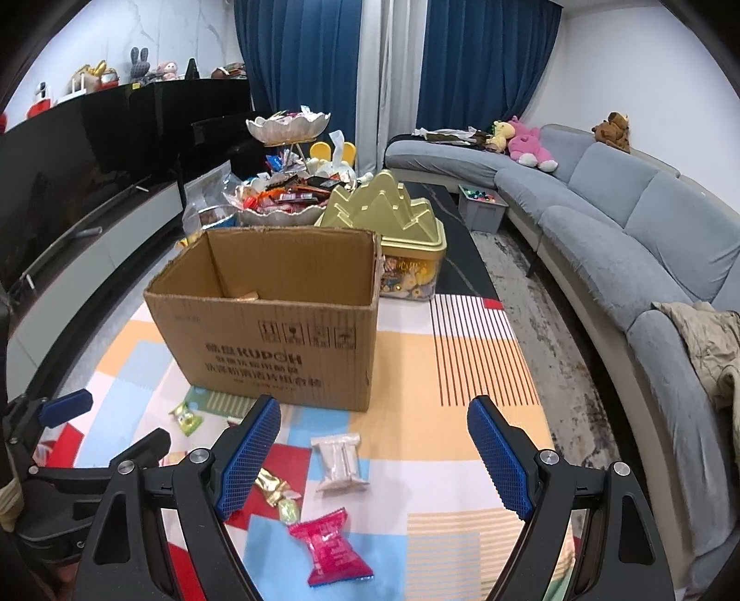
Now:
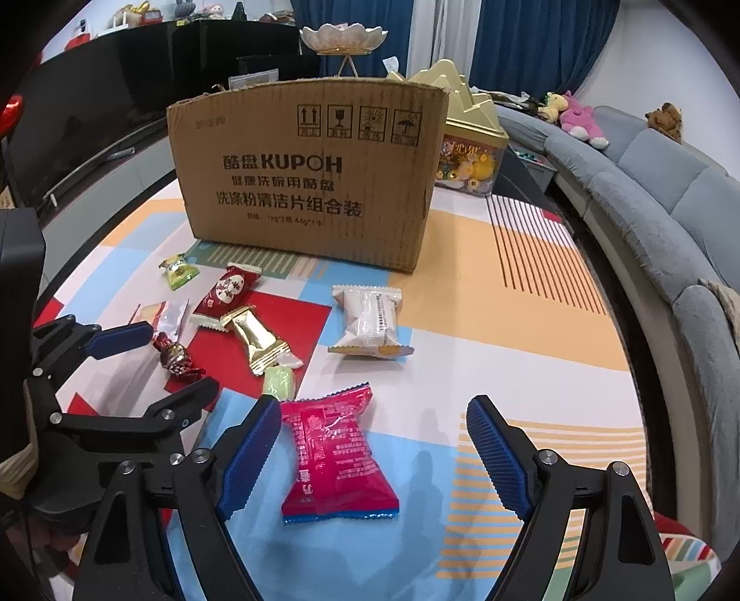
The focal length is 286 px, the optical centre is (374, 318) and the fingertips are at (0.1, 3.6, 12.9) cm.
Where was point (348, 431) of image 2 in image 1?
[336, 541]
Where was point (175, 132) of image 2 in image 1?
[156, 315]
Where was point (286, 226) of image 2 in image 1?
[266, 388]
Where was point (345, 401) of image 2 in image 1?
[332, 521]
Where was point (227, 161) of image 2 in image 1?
[209, 347]
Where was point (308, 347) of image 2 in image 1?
[301, 482]
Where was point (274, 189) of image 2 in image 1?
[251, 368]
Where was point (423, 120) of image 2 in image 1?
[357, 333]
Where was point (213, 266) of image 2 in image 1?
[214, 413]
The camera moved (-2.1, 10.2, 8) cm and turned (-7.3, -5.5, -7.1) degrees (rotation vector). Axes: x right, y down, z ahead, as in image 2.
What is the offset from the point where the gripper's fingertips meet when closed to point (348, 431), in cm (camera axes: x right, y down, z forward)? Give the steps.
In image 1: (336, 541)
Lens distortion: too large to triangulate
Depth: about 12.4 cm
Right of the camera: about -1.2 cm
Down from the camera: about 5.2 cm
From the fingertips = (right, down, depth) - fingertips = (-1.2, 5.2, 12.4) - (0.1, 3.6, 12.9) = (-1.3, 1.6, -0.5) cm
Between the fingers? maybe
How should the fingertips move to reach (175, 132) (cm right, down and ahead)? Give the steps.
In image 1: (156, 315)
Lens distortion: too large to triangulate
Depth: about 16.0 cm
Right of the camera: about -17.1 cm
Down from the camera: about -15.9 cm
From the fingertips = (right, down, depth) - fingertips = (-17.1, -15.9, 16.0) - (0.1, 3.6, 12.9) = (-17.2, -19.5, 3.1) cm
Between the fingers? no
